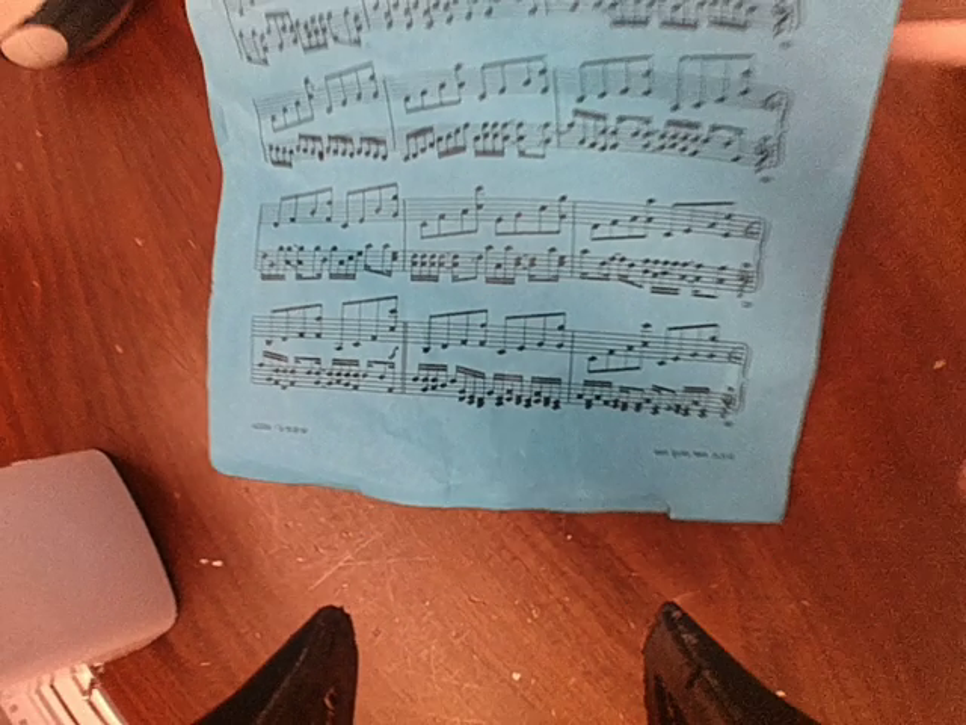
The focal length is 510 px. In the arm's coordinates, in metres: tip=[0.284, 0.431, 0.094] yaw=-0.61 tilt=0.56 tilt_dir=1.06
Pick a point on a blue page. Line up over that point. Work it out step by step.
Blue page: pixel (529, 233)
Going straight down, the gripper lands at: (512, 552)
Error right in the picture ≈ 0.008 m
Error up in the picture ≈ 0.106 m
Picture right, in the arm's axes = (cos(yaw), sin(yaw)) = (cos(-0.61), sin(-0.61)) = (0.820, -0.573)
Picture up, in the arm's axes = (-sin(yaw), cos(yaw)) = (0.573, 0.820)
Move = error right × picture right + error up × picture up = 0.008 × (0.820, -0.573) + 0.106 × (0.573, 0.820) = (0.067, 0.082) m
Goal = tip + move = (0.284, 0.431) + (0.067, 0.082) = (0.351, 0.513) m
Distance to move = √(0.067² + 0.082²) = 0.106 m
Already lined up (within 0.02 m)? 0.106 ≥ 0.02, so no
